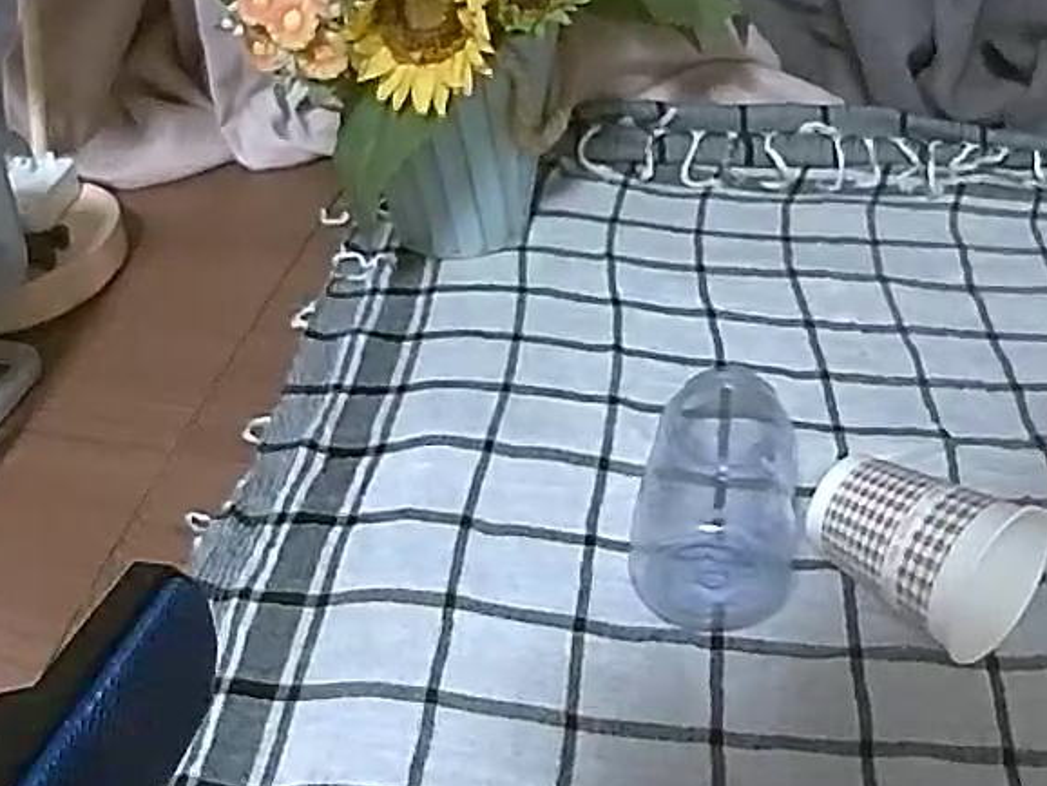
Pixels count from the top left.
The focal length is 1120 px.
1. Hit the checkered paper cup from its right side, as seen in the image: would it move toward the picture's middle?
yes
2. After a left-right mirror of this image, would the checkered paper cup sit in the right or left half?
left
